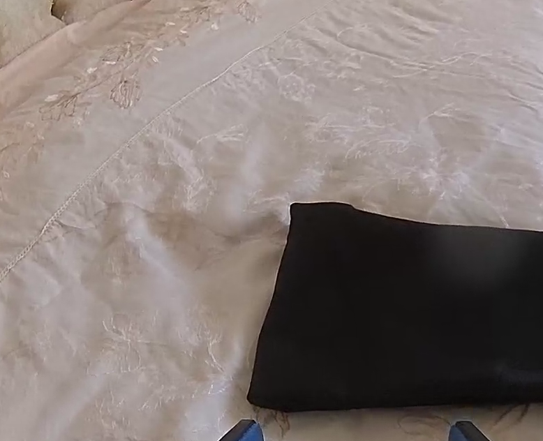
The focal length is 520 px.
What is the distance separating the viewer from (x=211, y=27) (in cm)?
74.7

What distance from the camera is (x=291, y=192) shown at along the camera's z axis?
534 mm

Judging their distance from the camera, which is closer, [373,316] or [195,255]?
[373,316]

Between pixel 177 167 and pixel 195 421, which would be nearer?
pixel 195 421

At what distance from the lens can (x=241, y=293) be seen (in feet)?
1.512

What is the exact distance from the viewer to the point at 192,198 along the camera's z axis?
54.7 cm

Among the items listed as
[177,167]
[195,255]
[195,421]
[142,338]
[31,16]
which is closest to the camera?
[195,421]

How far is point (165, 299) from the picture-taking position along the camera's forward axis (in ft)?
1.551

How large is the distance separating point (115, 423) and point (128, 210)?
0.784 feet

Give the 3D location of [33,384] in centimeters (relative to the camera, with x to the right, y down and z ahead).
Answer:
(-21.8, 13.5, 41.4)

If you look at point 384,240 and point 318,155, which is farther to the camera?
point 318,155

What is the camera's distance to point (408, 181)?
1.689 feet

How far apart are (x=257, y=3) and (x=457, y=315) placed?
631 millimetres

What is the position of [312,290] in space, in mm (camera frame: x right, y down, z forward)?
(34, 59, 432)

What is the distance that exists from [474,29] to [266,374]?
0.669 metres

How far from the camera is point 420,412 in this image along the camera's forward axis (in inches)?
13.31

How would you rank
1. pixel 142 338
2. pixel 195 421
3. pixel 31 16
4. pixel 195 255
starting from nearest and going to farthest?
pixel 195 421, pixel 142 338, pixel 195 255, pixel 31 16

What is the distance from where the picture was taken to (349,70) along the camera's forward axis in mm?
705

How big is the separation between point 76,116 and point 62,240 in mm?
179

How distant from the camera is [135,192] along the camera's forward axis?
0.559 meters

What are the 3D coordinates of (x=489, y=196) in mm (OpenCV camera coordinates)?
(210, -28, 475)

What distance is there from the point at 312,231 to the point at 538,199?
0.731 feet

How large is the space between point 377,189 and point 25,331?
14.76 inches
